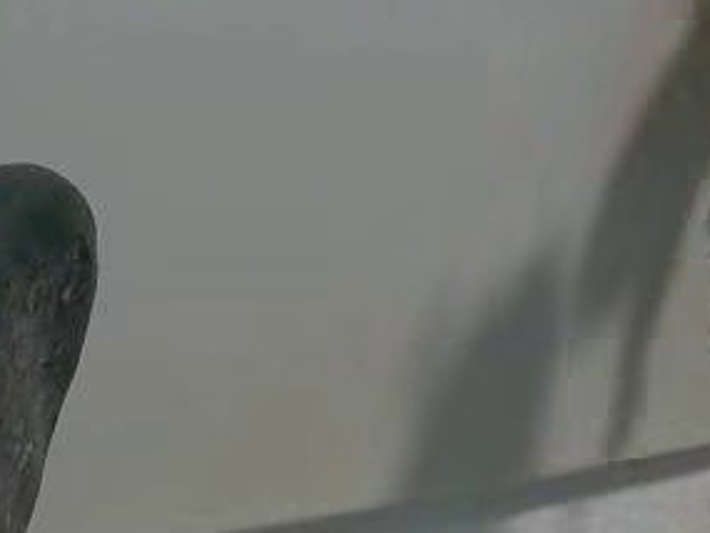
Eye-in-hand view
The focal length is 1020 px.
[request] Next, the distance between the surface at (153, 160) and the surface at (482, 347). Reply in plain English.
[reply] The actual distance between the surface at (153, 160) and the surface at (482, 347) is close to 0.086 metres.
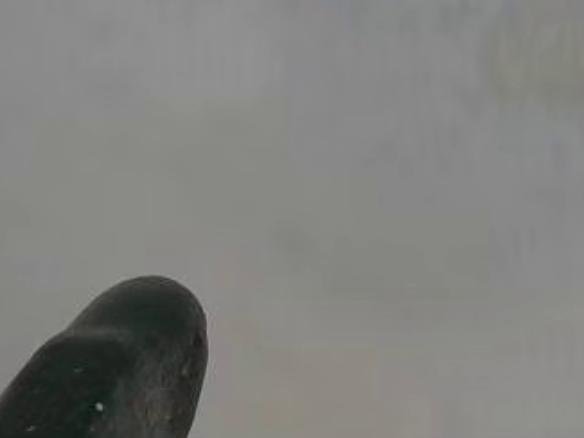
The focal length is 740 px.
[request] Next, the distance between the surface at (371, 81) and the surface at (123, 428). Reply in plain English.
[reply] The actual distance between the surface at (371, 81) and the surface at (123, 428) is close to 0.126 metres.
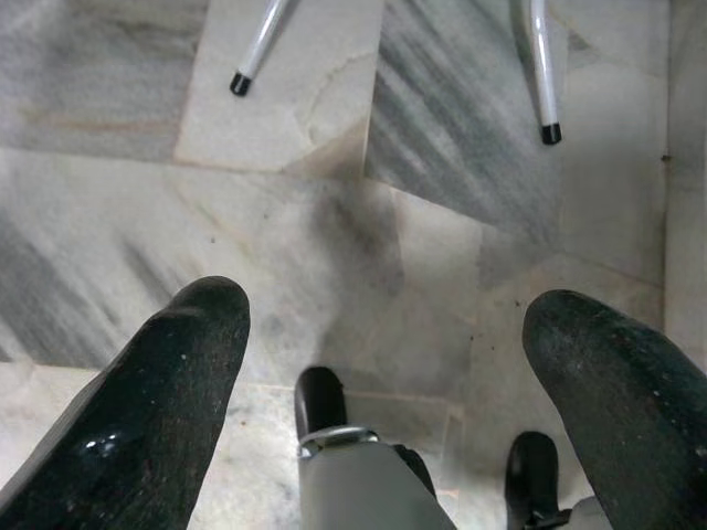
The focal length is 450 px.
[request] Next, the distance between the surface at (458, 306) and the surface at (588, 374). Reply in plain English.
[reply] The actual distance between the surface at (458, 306) and the surface at (588, 374) is close to 0.594 metres.
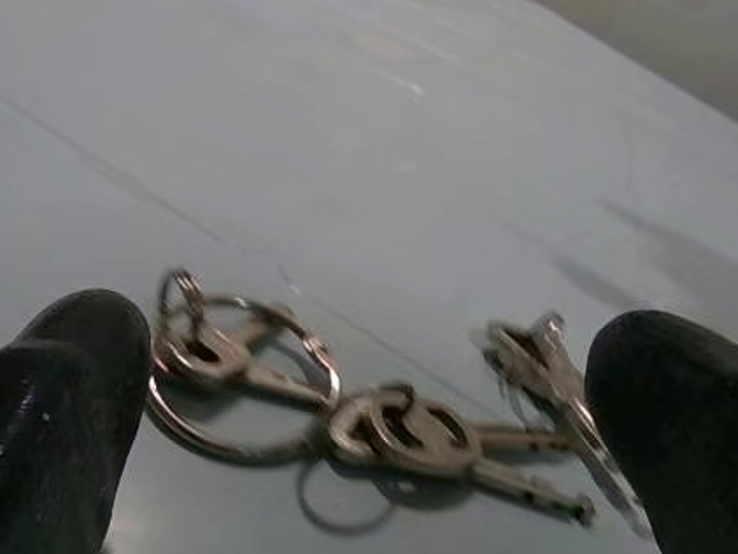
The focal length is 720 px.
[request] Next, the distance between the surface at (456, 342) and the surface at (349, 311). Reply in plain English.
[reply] The actual distance between the surface at (456, 342) and the surface at (349, 311) is close to 0.030 metres.
